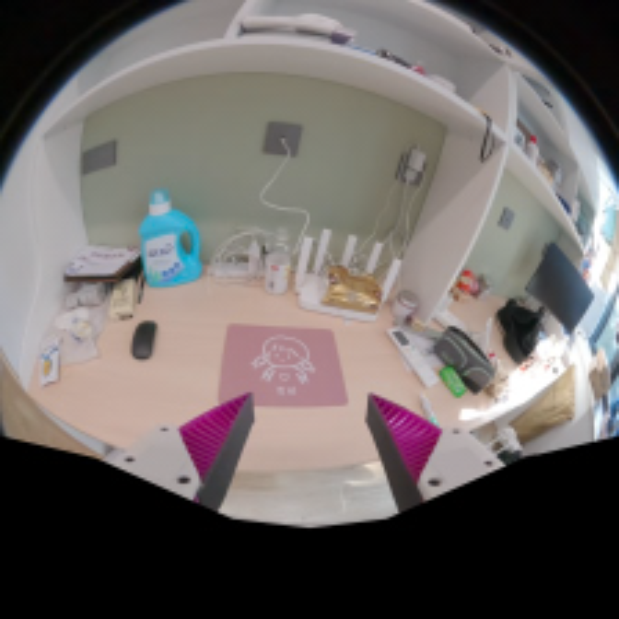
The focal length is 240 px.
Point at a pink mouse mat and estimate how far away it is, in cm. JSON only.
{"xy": [283, 363], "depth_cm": 51.3}
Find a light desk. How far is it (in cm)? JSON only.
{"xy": [167, 402], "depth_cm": 38.3}
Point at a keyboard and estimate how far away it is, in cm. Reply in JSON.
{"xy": [449, 319], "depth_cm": 72.9}
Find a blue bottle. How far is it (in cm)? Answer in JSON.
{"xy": [172, 244], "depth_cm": 54.2}
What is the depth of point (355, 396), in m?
0.484
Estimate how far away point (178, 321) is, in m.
0.535
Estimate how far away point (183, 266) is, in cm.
60.4
